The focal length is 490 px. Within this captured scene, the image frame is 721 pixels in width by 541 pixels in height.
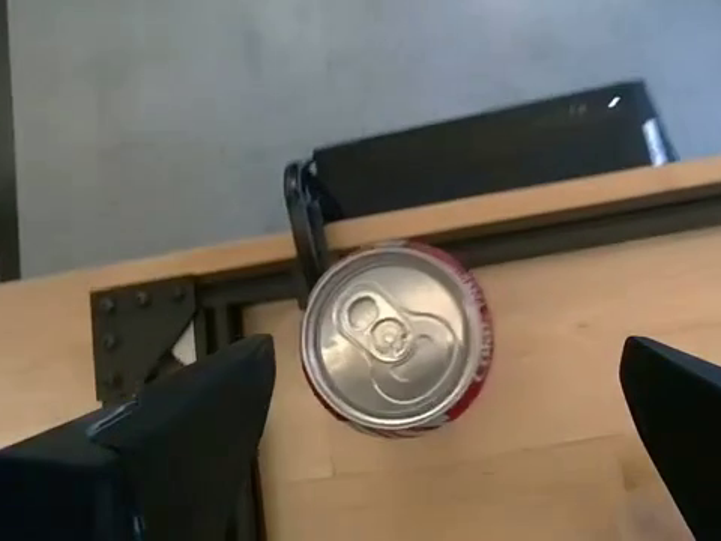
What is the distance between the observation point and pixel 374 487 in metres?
0.260

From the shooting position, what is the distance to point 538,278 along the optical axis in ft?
0.854

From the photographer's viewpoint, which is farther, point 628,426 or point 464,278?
point 628,426

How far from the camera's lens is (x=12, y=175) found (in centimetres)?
134.4

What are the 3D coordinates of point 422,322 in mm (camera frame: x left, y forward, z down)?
(-19, 149, 16)

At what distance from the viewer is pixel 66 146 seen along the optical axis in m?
1.326

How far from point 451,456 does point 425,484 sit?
0.067ft

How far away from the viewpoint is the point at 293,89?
4.006 feet

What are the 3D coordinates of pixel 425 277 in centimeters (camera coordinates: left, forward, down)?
(-2.1, 15.2, 0.2)

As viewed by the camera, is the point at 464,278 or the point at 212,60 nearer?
the point at 464,278

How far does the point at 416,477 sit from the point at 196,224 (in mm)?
1070

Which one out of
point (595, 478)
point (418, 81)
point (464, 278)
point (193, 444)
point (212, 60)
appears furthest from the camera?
point (212, 60)

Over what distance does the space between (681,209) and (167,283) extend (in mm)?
276

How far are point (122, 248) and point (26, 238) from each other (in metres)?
0.286

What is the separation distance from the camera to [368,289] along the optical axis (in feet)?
0.504

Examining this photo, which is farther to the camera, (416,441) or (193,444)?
(416,441)

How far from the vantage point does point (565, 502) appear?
0.242m

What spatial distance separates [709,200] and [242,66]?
1.224 metres

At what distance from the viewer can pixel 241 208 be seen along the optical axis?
1.196 m

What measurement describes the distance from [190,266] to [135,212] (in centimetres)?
107.9

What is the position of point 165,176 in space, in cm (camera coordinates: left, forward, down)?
(48.7, 124.8, -23.5)

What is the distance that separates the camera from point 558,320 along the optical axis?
255 millimetres

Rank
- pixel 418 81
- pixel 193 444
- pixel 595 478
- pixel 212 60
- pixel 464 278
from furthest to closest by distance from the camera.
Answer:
pixel 212 60
pixel 418 81
pixel 595 478
pixel 464 278
pixel 193 444
